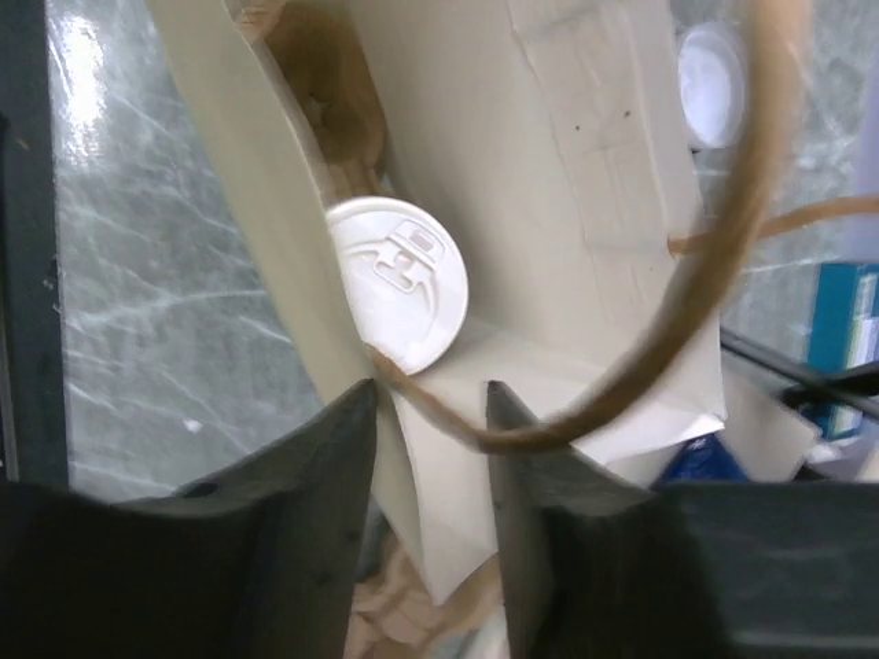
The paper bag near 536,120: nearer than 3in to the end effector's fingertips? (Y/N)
N

